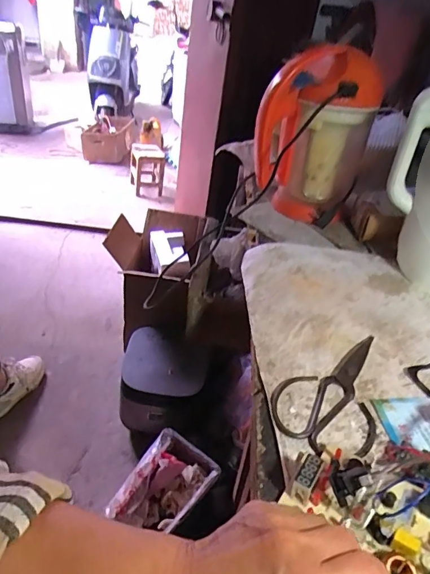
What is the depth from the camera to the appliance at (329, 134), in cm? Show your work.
Opposite edges: (345, 44), (285, 216)
True size across the line of sight ≈ 33.0 cm
Size in pixels = √((345 − 285)² + (216 − 44)²) = 182 px
Focal length ≈ 430 px
Depth = focal length × true size ÷ size in pixels = 430 × 33.0 ÷ 182 = 78.0 cm
